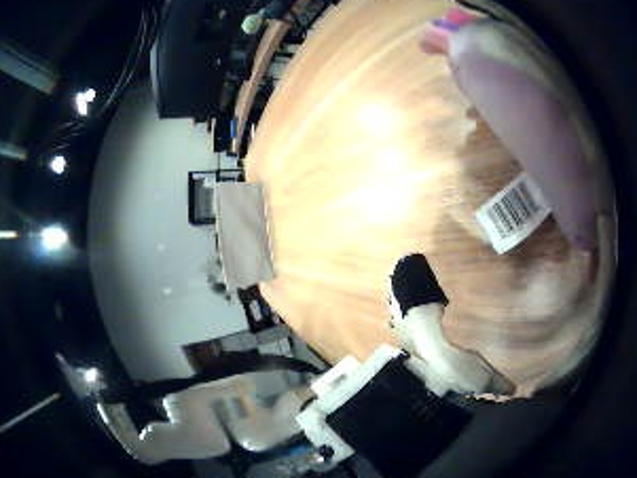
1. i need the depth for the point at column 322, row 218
Roughly 24.4 centimeters
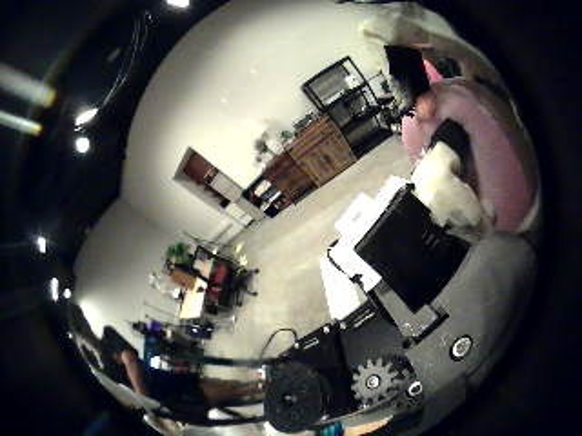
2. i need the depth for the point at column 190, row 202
Roughly 277.3 centimeters
